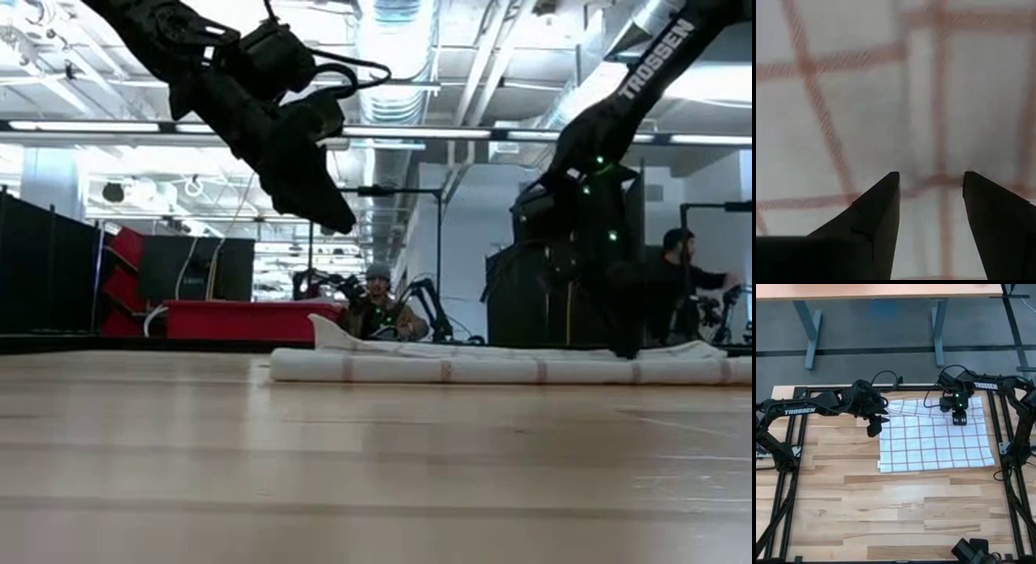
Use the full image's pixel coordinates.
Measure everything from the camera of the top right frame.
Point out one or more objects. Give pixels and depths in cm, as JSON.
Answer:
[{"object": "towel", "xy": [857, 101], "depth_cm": 9.9}]

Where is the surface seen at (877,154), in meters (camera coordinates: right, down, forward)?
(-0.008, 0.006, 0.108)

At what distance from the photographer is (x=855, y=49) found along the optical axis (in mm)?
91

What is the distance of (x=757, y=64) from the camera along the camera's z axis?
96mm

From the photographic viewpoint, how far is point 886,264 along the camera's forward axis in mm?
75

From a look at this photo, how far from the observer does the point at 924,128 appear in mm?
102

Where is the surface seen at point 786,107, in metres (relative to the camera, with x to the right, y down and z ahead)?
(-0.043, -0.013, 0.103)

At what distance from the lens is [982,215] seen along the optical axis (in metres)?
0.083

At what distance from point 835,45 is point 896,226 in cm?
6.8

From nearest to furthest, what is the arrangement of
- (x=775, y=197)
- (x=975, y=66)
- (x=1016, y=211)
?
(x=1016, y=211) → (x=975, y=66) → (x=775, y=197)

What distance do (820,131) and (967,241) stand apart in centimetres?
9.0

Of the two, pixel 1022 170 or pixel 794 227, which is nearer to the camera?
pixel 1022 170

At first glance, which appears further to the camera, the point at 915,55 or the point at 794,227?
the point at 794,227

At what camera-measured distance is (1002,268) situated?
0.070m

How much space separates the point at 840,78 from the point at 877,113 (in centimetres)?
1.9

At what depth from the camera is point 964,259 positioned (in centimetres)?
13.3

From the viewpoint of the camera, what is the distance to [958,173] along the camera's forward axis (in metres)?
0.109

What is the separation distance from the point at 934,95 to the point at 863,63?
29 mm
